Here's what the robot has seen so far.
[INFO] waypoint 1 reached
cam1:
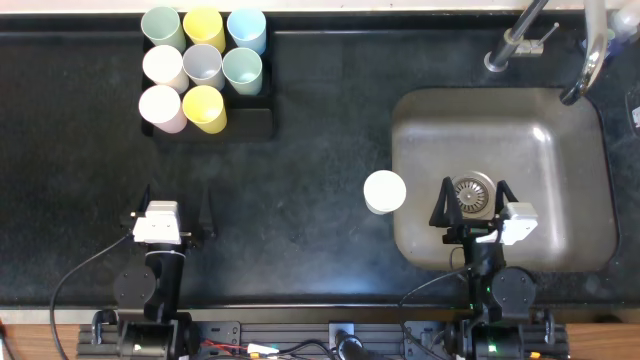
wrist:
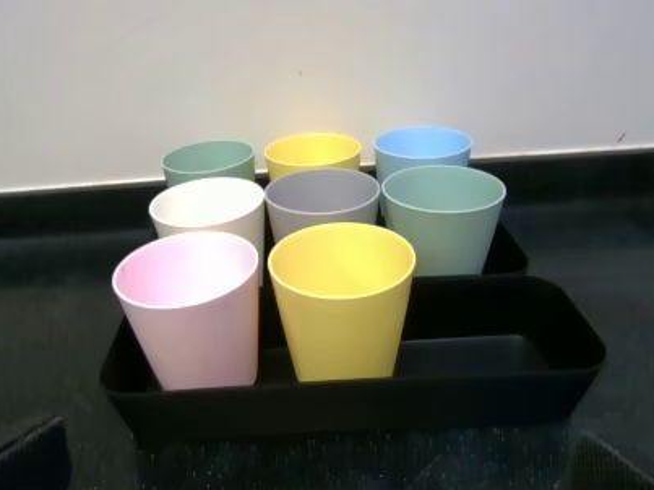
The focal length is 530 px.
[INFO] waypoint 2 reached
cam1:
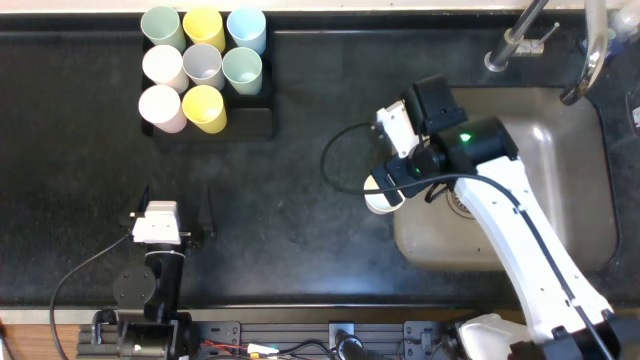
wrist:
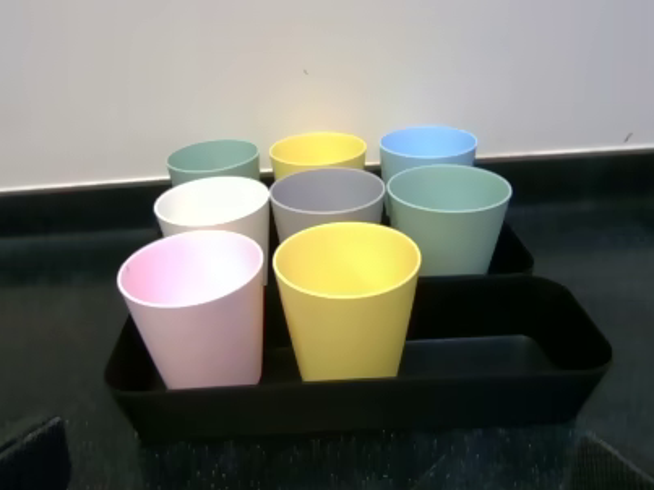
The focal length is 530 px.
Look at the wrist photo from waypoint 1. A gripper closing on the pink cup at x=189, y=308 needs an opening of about 0.07 metres.
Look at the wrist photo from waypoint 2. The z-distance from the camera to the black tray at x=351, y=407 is 0.27 metres.
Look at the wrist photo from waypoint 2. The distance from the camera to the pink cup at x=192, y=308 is 0.24 metres.
